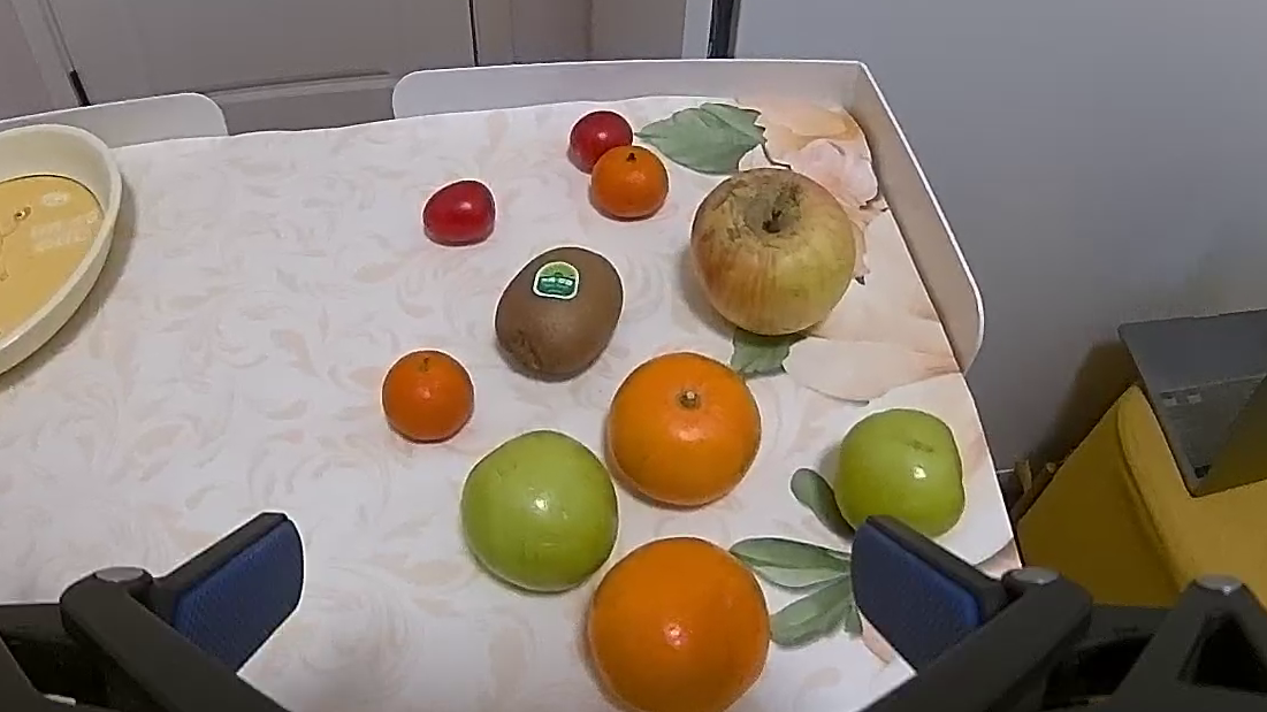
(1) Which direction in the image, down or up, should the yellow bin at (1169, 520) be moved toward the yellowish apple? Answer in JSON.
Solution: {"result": "up"}
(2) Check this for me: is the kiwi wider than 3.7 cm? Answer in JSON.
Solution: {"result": true}
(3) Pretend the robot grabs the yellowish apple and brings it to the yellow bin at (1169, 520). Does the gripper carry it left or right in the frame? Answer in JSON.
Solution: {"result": "right"}
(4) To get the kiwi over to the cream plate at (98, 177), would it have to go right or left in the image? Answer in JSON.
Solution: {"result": "left"}
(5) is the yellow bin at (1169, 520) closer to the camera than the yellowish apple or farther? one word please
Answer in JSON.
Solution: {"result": "farther"}
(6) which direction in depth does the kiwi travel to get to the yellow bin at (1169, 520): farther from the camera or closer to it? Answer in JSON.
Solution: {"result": "farther"}
